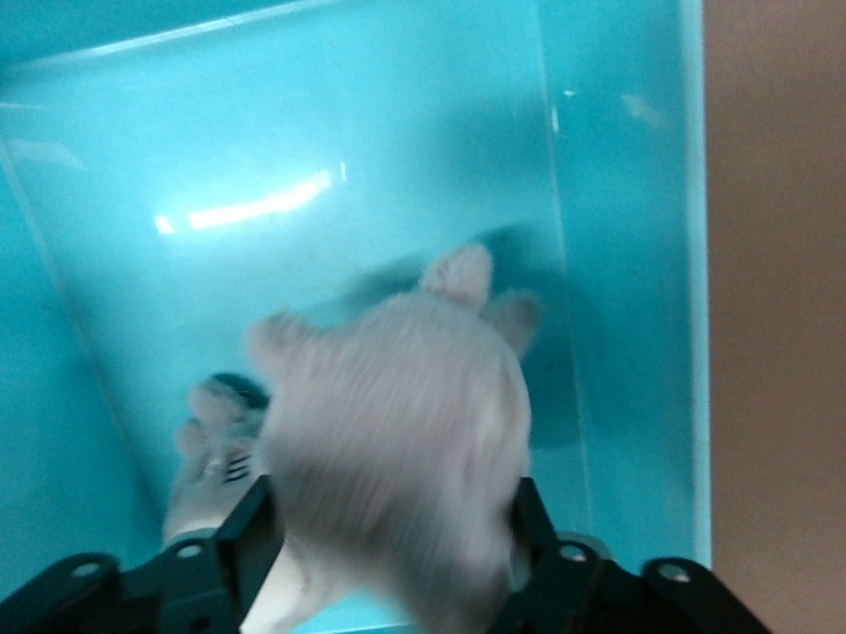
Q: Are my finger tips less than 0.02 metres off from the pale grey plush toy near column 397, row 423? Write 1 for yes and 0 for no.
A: 0
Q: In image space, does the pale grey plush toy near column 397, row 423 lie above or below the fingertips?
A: above
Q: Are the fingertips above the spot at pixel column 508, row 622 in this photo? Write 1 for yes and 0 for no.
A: 1
